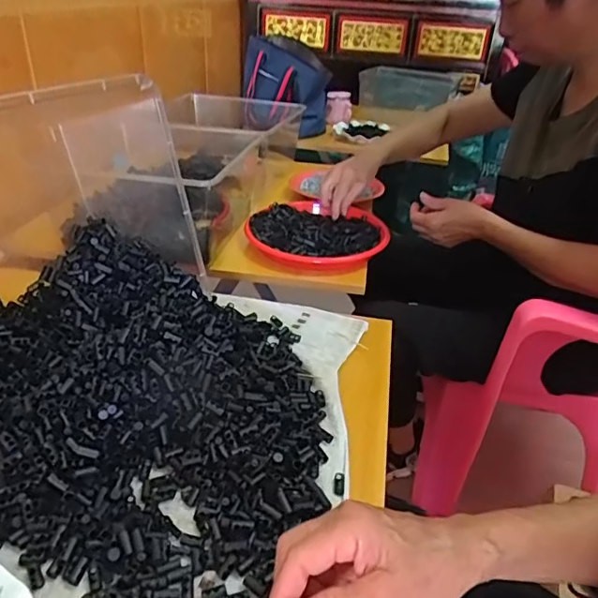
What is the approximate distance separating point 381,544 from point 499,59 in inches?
88.24

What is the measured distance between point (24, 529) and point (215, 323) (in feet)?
0.850

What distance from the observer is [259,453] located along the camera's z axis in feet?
1.517

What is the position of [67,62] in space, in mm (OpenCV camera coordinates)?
(-508, -520, 1146)

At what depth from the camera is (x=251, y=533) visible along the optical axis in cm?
41.1

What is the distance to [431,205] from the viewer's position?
0.869 meters

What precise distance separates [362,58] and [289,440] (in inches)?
77.29

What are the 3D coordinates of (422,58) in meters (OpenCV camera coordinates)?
(0.457, -0.891, 1.934)

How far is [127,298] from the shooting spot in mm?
600

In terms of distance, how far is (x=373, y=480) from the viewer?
795 millimetres

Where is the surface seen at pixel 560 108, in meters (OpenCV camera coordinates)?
(0.415, -0.302, 0.827)

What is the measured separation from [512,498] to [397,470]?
37.2 centimetres

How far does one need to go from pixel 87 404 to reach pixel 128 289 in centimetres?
17.0

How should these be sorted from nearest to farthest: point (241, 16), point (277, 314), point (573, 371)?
1. point (277, 314)
2. point (573, 371)
3. point (241, 16)

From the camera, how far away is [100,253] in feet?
2.034

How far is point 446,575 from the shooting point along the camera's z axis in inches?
12.15

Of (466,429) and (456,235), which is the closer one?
(456,235)

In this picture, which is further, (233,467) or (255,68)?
(255,68)

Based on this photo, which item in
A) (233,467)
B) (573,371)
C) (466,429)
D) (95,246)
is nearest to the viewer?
(233,467)

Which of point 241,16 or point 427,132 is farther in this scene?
point 241,16

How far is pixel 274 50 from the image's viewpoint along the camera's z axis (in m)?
1.413

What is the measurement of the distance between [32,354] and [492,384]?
669 mm

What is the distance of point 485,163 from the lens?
1736 mm
